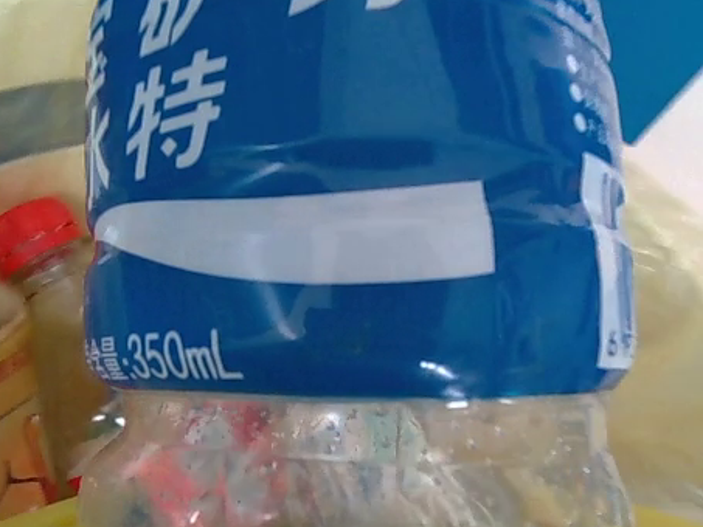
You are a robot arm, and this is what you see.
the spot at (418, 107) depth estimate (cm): 6.5
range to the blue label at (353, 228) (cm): 6.3
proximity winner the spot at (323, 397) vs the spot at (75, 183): spot at (323, 397)
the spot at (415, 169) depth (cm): 6.4
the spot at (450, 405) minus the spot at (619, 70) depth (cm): -39.4
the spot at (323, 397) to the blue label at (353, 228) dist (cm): 1.8
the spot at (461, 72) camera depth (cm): 6.6
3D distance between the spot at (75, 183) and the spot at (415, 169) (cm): 15.9
